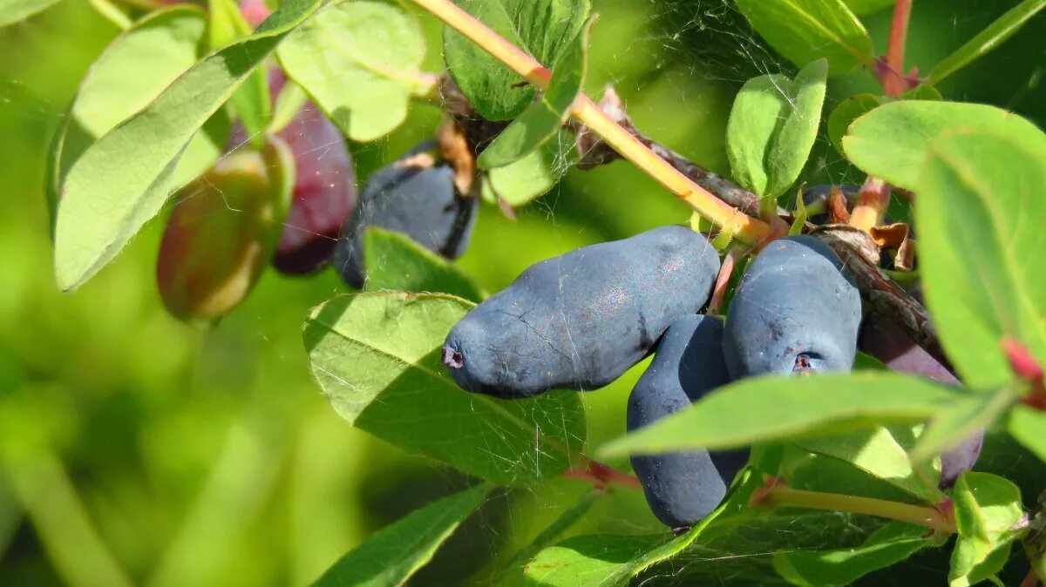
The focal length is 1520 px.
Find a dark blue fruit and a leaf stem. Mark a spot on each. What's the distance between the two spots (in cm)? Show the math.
Dark blue fruit: at (581, 315), depth: about 10.5 cm
Leaf stem: at (852, 507), depth: about 12.2 cm
Difference across the image: about 2.7 cm
Depth difference = 12.2 - 10.5 = 1.7 cm
Total distance = sqrt(difference across the image^2 + depth difference^2) = sqrt(2.7^2 + 1.7^2) = 3.2 cm
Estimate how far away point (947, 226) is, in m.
0.076
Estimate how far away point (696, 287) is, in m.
0.110
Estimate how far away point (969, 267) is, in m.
0.077
